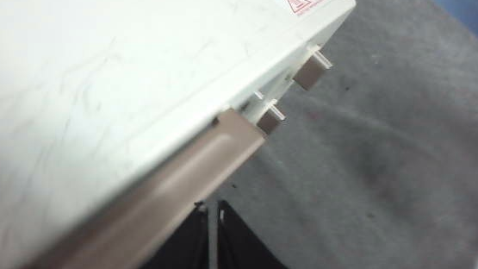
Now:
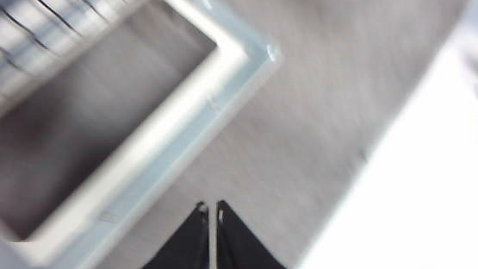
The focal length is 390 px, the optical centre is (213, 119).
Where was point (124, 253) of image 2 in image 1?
out of view
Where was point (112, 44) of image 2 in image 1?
hidden
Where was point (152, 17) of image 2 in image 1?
hidden
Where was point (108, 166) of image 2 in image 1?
out of view
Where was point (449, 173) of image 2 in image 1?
out of view
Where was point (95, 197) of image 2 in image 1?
out of view
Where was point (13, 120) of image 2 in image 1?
out of view
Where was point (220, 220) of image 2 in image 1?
on the gripper
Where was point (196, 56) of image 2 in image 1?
hidden
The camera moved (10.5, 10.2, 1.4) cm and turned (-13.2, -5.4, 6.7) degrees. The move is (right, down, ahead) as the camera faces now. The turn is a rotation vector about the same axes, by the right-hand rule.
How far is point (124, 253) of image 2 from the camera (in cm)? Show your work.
In image 1: out of view, so can't triangulate
Depth ~ 30.1 cm
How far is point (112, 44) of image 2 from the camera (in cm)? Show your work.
In image 1: hidden, so can't triangulate
Depth ~ 35.8 cm
